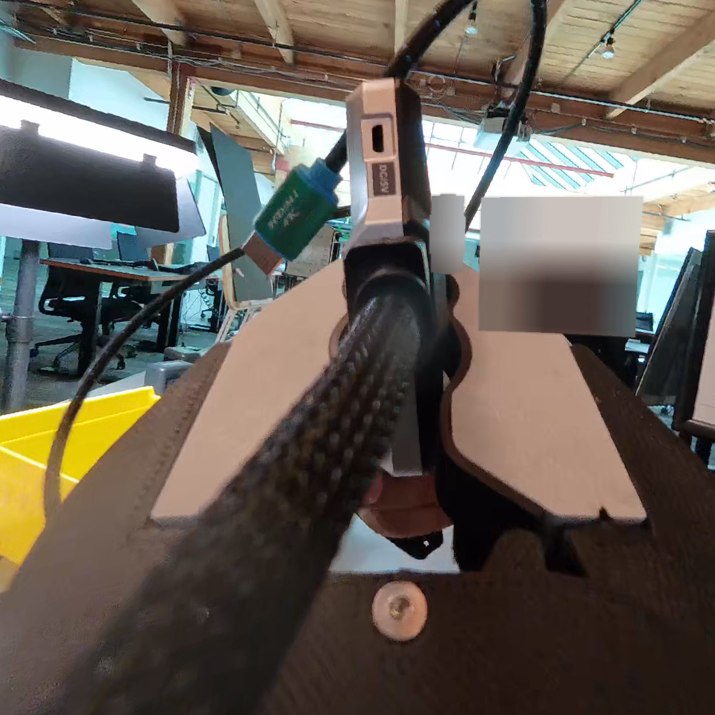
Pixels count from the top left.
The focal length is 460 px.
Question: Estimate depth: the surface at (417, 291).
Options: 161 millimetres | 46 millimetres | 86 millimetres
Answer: 86 millimetres

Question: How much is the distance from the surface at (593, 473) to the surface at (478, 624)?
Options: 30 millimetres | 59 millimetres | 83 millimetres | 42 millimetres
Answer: 30 millimetres

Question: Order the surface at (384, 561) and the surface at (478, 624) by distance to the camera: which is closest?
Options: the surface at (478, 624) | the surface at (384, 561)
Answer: the surface at (478, 624)

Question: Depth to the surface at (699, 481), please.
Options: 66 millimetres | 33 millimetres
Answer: 66 millimetres

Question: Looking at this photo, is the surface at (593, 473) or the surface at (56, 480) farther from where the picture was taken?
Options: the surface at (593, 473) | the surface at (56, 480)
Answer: the surface at (56, 480)

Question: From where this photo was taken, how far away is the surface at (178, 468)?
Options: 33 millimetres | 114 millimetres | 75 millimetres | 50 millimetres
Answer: 75 millimetres

